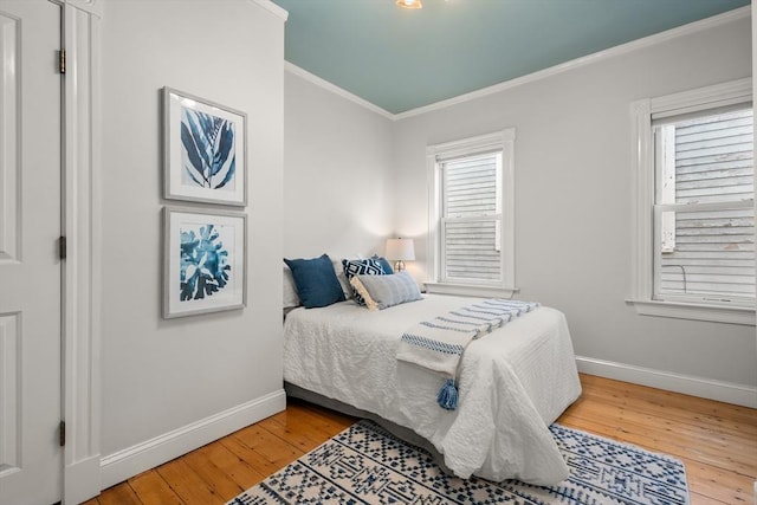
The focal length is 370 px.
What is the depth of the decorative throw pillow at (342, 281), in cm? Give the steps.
Edges: (335, 258), (350, 299)
Actual size ≈ 36.7 cm
Apparent size = √((350 - 335)² + (299 - 258)²) = 44 px
Depth = focal length · actual size / apparent size = 370 · 36.7 / 44 = 308.6 cm
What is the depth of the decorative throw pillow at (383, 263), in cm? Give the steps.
Edges: (375, 254), (391, 274)
Actual size ≈ 22.5 cm
Apparent size = √((391 - 375)² + (274 - 254)²) = 26 px
Depth = focal length · actual size / apparent size = 370 · 22.5 / 26 = 320.2 cm
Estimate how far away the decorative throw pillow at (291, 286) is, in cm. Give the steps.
Edges: (285, 264), (286, 309)
Actual size ≈ 34.6 cm
Apparent size = √((286 - 285)² + (309 - 264)²) = 45 px
Depth = focal length · actual size / apparent size = 370 · 34.6 / 45 = 284.5 cm
